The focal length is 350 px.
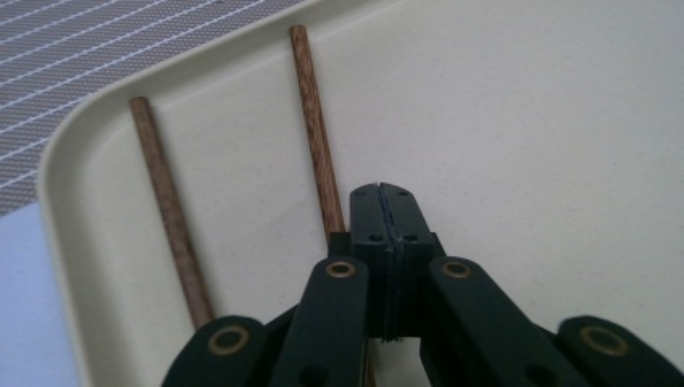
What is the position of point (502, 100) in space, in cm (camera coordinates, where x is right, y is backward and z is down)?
(6.2, -13.4, -3.6)

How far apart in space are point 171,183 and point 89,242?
0.031 m

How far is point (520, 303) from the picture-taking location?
4.15 inches

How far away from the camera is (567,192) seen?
0.390 feet

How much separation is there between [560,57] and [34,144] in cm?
21.3

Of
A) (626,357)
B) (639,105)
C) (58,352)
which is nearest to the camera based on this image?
(626,357)

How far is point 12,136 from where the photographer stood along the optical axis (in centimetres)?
13.7

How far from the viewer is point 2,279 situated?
0.379 ft

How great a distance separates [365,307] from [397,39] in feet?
0.405

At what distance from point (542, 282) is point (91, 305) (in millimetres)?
136

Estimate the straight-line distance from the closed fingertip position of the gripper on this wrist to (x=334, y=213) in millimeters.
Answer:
13

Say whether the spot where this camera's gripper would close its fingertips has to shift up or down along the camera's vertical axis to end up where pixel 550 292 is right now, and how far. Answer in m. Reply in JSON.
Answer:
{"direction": "down", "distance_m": 0.023}

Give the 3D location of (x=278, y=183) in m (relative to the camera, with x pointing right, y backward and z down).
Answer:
(-0.023, -0.123, -0.004)

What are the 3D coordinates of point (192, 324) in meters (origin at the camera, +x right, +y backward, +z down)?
(-0.045, -0.105, 0.039)

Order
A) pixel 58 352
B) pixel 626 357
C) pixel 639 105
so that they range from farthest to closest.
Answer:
1. pixel 639 105
2. pixel 58 352
3. pixel 626 357

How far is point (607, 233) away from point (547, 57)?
0.075 m

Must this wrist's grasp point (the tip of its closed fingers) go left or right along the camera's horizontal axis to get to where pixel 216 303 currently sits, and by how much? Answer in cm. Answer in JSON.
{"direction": "left", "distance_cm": 4.8}

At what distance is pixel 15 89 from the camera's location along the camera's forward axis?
0.480ft

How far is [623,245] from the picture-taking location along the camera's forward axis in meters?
0.112

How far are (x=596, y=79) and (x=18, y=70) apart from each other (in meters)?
0.241

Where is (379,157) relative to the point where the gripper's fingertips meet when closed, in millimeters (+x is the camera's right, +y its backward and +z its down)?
(4, -12, -21)

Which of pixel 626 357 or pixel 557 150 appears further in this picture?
pixel 557 150

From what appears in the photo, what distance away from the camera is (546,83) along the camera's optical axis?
13.7cm

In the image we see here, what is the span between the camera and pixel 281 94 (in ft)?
0.453

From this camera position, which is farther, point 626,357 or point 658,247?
point 658,247

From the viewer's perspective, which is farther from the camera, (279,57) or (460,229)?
(279,57)

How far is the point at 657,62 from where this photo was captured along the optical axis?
0.140 m
